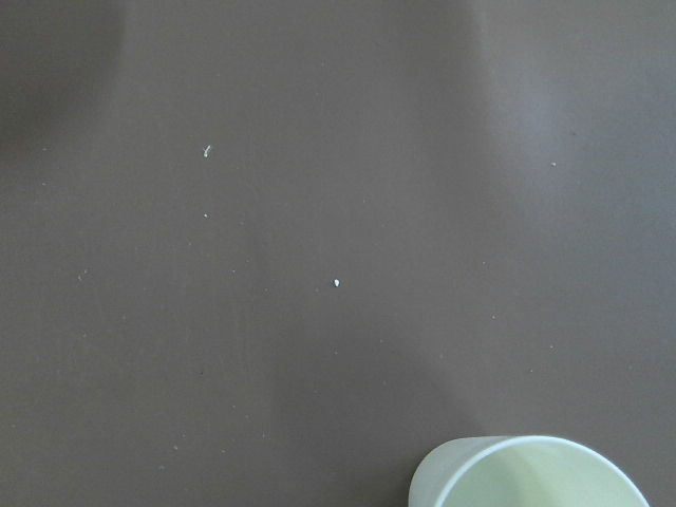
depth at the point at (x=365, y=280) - 25.3 cm
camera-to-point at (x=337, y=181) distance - 26.6 cm
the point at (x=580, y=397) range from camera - 24.4 cm
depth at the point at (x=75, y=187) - 25.7 cm
